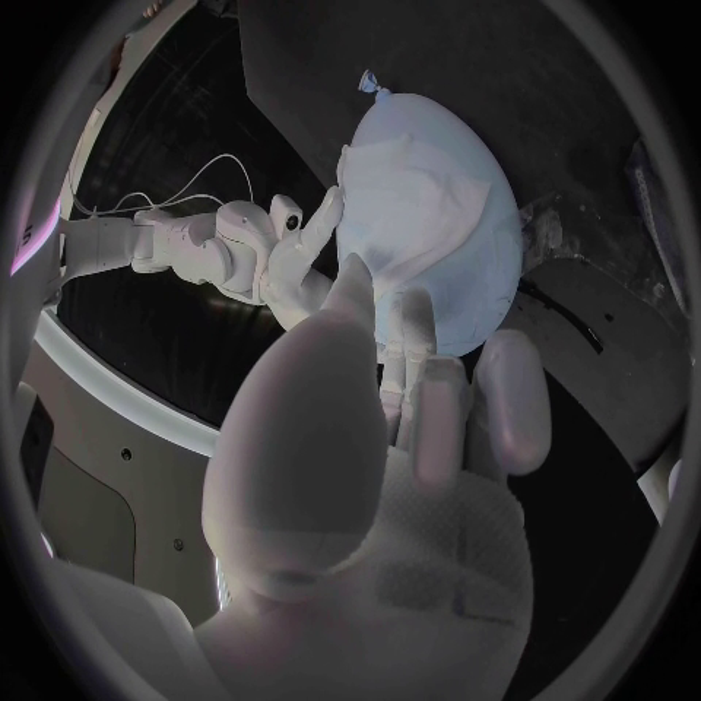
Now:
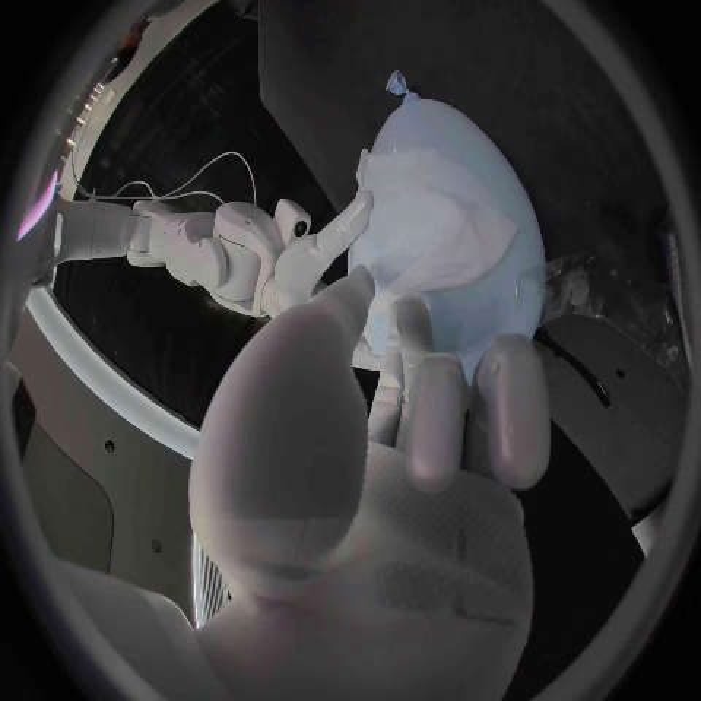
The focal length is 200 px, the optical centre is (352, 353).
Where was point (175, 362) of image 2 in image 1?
[185, 364]
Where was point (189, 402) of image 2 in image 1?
[200, 401]
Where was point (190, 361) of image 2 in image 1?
[199, 361]
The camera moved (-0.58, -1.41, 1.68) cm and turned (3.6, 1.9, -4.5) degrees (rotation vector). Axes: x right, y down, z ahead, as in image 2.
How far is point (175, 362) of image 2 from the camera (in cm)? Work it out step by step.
Same point in image 1: (185, 364)
Lens distortion: too large to triangulate
Estimated depth ≈ 95.9 cm
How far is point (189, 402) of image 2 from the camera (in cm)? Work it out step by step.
Same point in image 1: (200, 401)
Lens distortion: too large to triangulate
Estimated depth ≈ 112.8 cm
